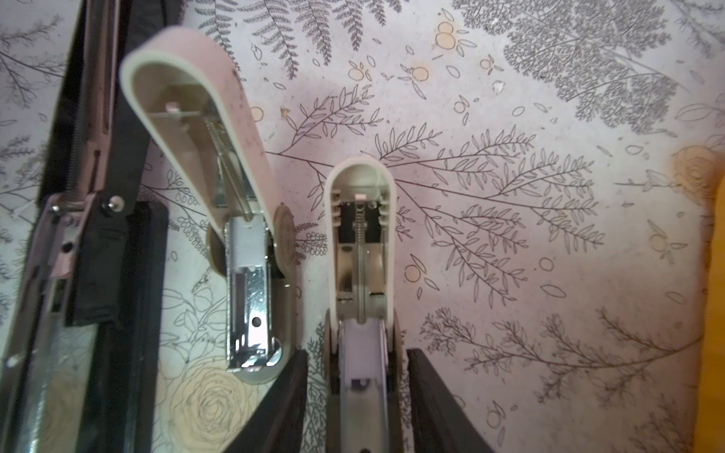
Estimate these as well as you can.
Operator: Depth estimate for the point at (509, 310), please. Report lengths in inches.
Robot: Seen from the camera, the point at (509, 310) lies at a depth of 4.5 in.
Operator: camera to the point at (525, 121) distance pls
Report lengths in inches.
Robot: The point at (525, 121) lies at roughly 5.1 in from the camera.
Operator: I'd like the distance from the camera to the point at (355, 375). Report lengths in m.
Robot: In camera coordinates, the point at (355, 375) has a depth of 0.085 m.
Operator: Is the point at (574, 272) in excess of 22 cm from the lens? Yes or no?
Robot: no
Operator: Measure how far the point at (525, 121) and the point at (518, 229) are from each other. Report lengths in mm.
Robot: The point at (518, 229) lies at a distance from the point at (525, 121) of about 53 mm.
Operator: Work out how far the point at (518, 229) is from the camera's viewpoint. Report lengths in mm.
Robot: Measured from the camera, the point at (518, 229) is 120 mm away.
